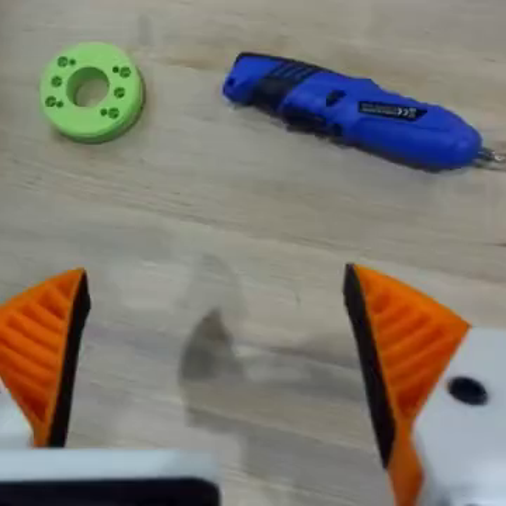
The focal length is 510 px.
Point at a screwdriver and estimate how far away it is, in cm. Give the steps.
Position in the image: (332, 104)
Opposite edges: (230, 72), (505, 159)
Span in pixels = sqrt((505 - 230)^2 + (159 - 72)^2) = 288 px
True span ≈ 23.5 cm
Depth = focal length * true span / span in pixels = 510 * 23.5 / 288 = 41.6 cm
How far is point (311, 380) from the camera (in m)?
0.403
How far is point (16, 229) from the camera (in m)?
0.449
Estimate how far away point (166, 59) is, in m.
0.462
